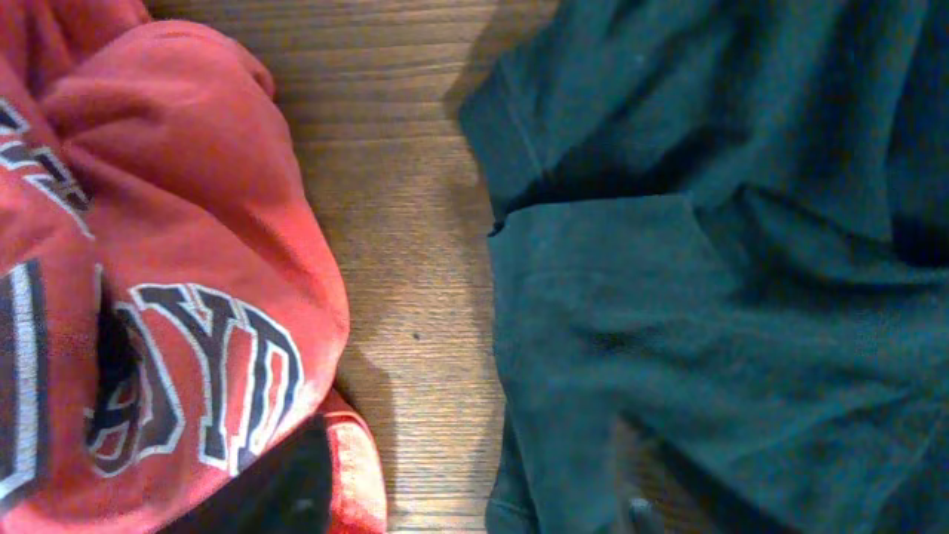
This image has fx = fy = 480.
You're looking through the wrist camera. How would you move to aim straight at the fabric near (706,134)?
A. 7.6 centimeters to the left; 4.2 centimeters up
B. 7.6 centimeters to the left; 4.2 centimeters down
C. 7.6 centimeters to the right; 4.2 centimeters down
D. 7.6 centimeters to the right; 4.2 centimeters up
D. 7.6 centimeters to the right; 4.2 centimeters up
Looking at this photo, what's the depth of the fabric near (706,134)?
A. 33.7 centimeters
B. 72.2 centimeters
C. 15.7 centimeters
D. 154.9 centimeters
C. 15.7 centimeters
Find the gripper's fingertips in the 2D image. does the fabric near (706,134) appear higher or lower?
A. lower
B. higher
B. higher
